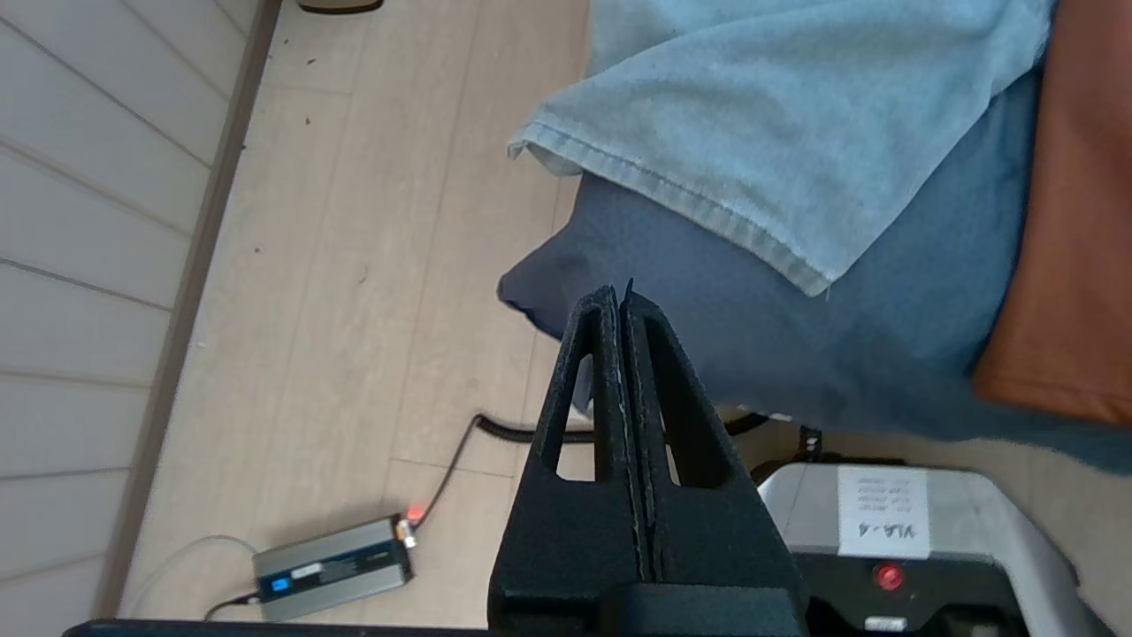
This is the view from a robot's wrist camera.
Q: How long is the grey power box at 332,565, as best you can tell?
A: Roughly 24.4 cm
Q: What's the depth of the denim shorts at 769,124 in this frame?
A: Roughly 35.2 cm
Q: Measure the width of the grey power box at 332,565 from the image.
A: Roughly 11.0 cm
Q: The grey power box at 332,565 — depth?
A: Roughly 92.6 cm
